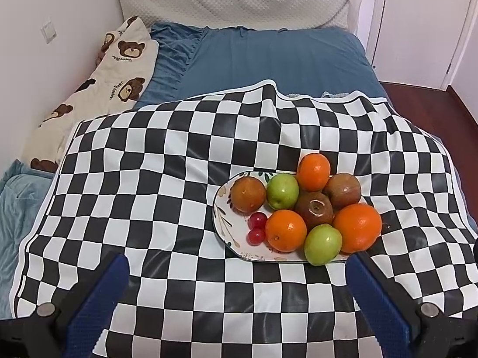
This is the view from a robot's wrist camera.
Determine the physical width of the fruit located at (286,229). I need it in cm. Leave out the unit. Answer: 5.9
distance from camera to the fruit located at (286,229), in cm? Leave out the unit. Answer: 36.5
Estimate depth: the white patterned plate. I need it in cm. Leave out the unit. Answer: 41.2
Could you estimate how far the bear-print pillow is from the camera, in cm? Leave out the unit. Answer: 116.2
